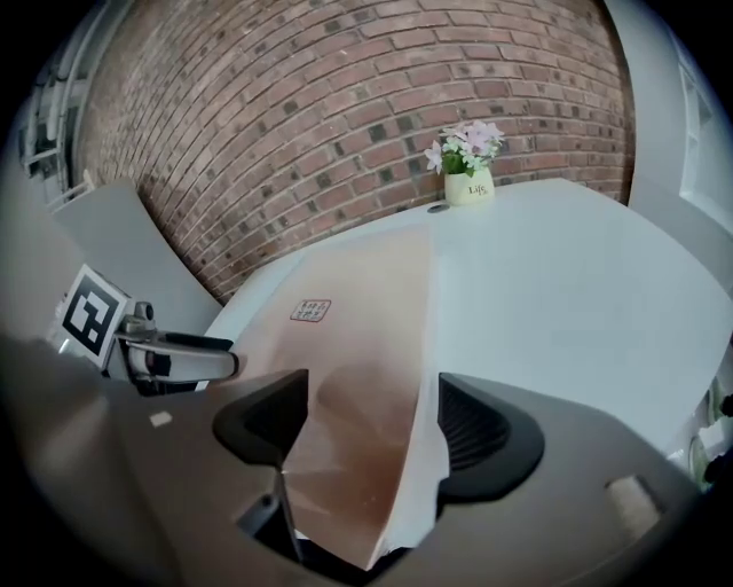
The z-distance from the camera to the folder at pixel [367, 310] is 5 in.
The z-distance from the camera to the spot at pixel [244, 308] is 16 in.
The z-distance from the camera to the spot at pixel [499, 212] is 12 in.
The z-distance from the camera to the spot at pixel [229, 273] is 27 in.
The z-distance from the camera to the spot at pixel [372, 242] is 7 in.
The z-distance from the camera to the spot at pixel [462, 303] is 7 in.
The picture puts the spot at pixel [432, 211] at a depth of 16 in.
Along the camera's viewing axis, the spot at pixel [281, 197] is 19 in out.
